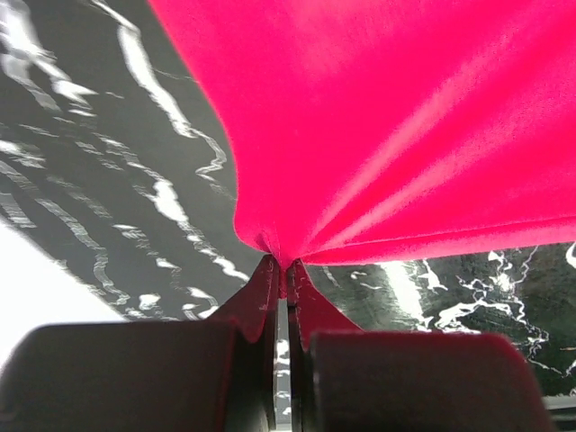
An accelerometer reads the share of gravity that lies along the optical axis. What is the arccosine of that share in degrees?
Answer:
41
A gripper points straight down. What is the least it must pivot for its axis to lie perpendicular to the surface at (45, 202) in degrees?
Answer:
0
